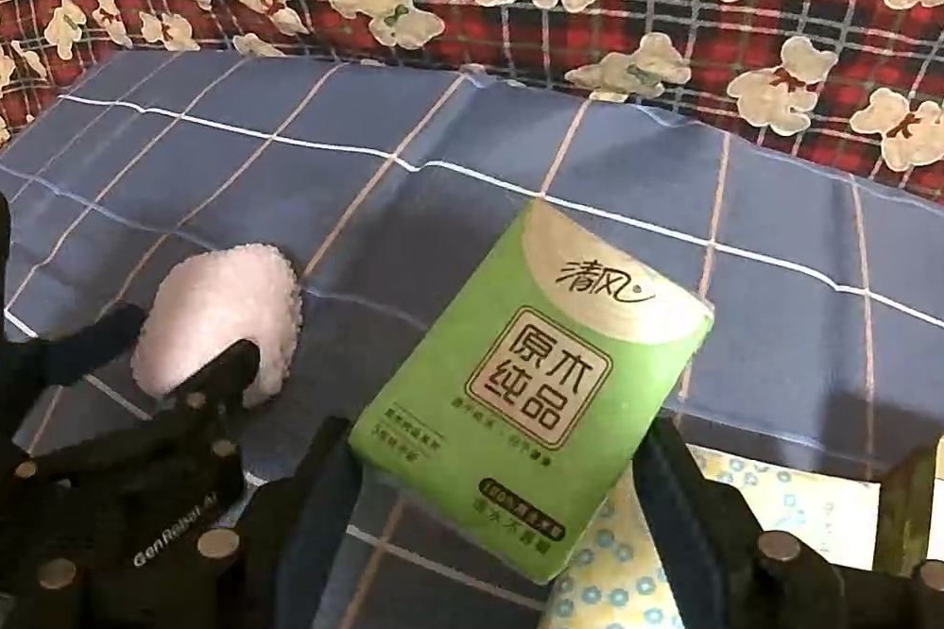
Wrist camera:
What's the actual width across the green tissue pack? 4.6 cm.
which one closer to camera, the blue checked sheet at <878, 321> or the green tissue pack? The green tissue pack.
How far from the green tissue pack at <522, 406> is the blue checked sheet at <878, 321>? 23.0 cm.
